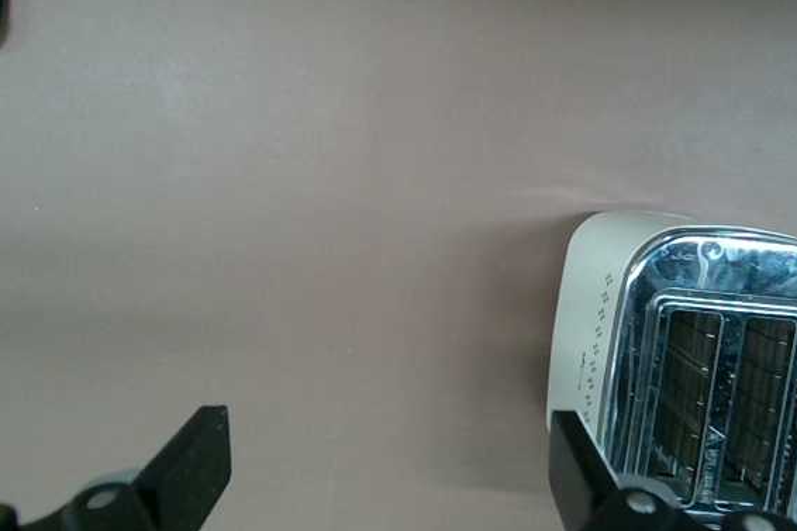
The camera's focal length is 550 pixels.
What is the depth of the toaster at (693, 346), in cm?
39.7
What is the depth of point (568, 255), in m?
0.52
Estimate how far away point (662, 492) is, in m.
0.38
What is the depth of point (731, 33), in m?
0.52
